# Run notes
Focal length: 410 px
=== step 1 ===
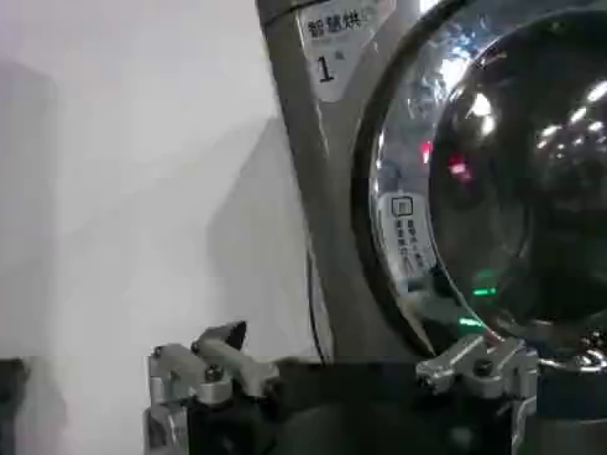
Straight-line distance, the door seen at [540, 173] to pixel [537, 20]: 0.7 feet.
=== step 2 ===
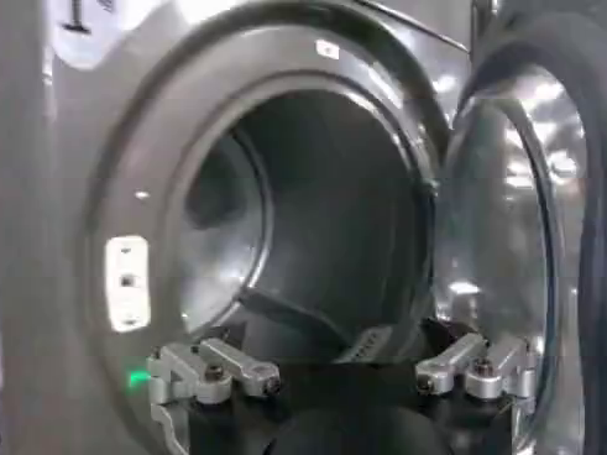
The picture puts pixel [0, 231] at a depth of 1.1 feet.
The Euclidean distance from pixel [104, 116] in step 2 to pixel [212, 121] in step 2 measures 0.3 feet.
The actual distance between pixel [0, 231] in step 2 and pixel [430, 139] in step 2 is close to 1.7 feet.
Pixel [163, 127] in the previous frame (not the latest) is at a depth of 4.5 feet.
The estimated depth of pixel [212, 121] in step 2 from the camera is 1.4 feet.
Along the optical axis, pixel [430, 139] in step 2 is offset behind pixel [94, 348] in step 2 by 0.7 feet.
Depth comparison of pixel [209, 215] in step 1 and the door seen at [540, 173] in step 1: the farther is pixel [209, 215] in step 1.
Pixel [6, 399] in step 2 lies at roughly 1.1 feet from the camera.
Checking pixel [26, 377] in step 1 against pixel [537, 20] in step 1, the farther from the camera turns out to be pixel [26, 377] in step 1.
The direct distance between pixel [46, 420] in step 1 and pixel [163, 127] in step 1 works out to 3.2 feet.
